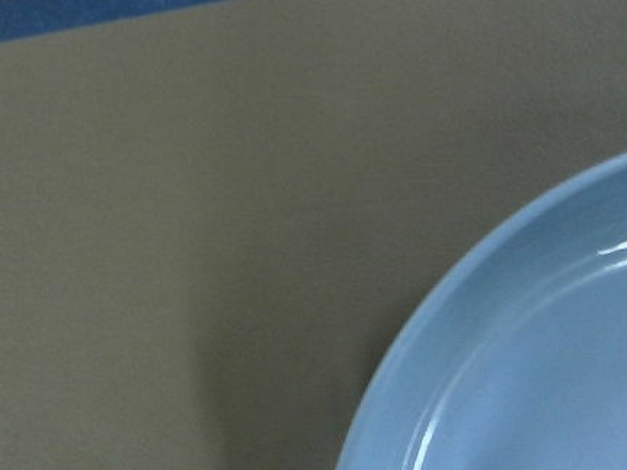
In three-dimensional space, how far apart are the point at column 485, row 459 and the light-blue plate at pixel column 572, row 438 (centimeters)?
2.3 centimeters
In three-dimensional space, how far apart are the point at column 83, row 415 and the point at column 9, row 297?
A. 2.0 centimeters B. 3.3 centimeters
B.
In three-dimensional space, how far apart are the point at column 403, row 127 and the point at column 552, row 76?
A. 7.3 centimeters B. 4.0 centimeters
B.
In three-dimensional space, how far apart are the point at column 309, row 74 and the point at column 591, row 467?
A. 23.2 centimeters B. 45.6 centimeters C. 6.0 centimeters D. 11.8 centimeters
D.
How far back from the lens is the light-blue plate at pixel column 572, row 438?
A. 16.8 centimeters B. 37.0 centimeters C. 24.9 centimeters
A.
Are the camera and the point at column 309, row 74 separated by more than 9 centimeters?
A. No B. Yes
B.
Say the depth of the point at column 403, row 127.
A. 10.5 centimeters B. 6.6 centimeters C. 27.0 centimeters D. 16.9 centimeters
D.
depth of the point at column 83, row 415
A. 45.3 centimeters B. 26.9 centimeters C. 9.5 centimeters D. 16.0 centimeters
D.
